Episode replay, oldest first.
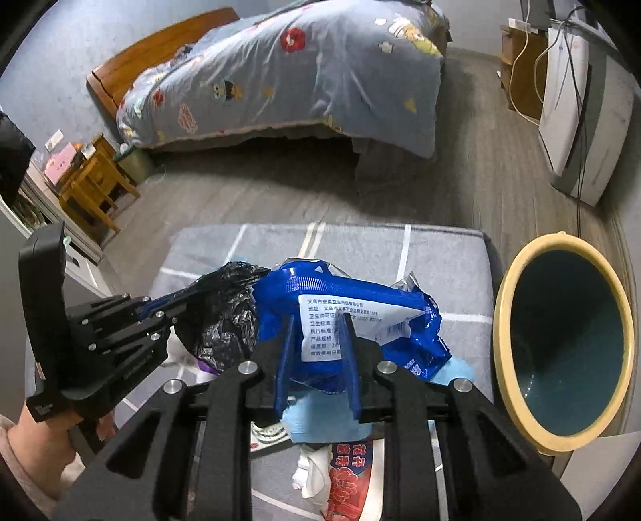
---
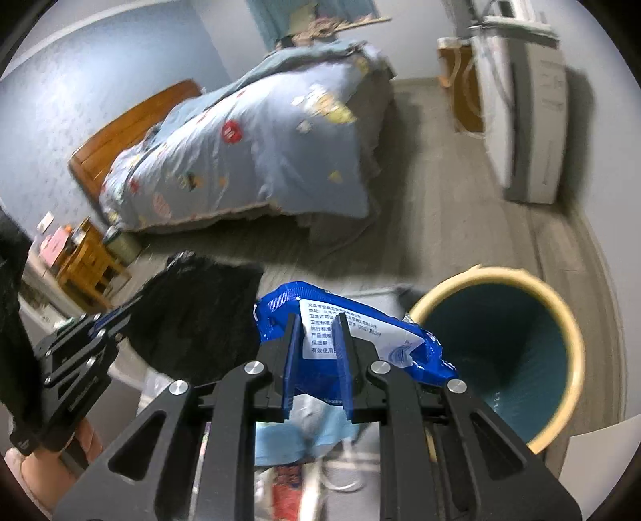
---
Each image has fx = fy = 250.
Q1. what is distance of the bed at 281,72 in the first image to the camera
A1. about 50cm

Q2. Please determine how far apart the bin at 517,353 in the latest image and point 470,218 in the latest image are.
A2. about 50cm

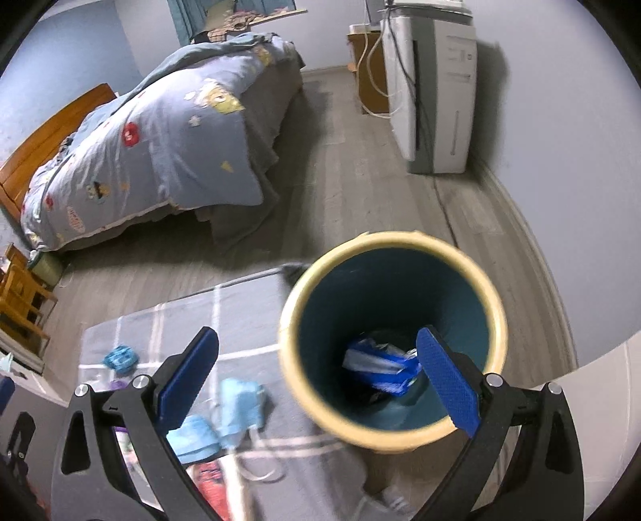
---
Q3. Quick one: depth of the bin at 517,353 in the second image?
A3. about 30cm

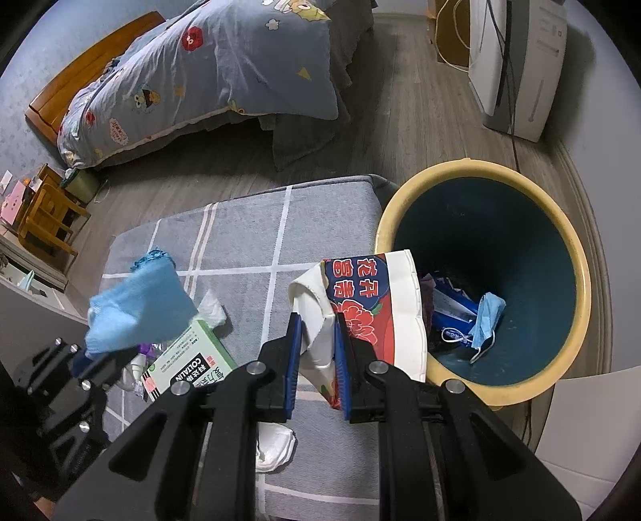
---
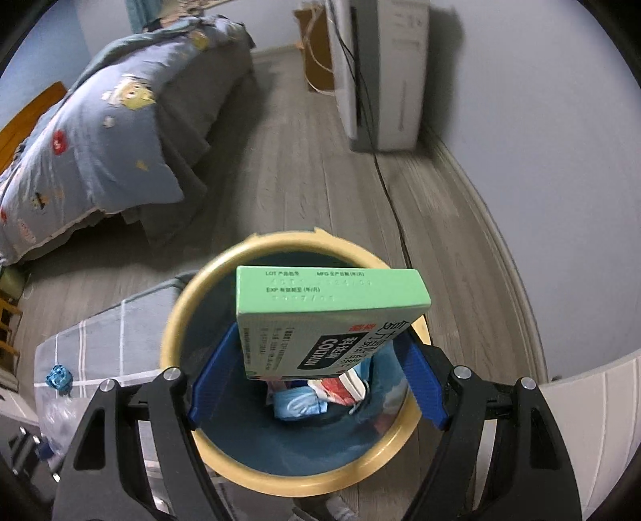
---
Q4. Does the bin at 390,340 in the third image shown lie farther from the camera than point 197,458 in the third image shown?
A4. yes

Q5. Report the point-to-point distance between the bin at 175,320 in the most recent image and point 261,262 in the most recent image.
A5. about 12cm

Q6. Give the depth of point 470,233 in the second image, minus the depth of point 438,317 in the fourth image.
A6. 28cm

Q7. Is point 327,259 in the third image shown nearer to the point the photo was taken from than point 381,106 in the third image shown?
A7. yes

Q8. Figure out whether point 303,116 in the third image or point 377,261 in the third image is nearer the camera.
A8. point 377,261 in the third image

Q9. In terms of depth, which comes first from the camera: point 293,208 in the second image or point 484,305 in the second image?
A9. point 484,305 in the second image

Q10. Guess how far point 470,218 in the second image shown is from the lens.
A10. about 68cm

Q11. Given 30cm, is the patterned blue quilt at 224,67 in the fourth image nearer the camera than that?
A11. no

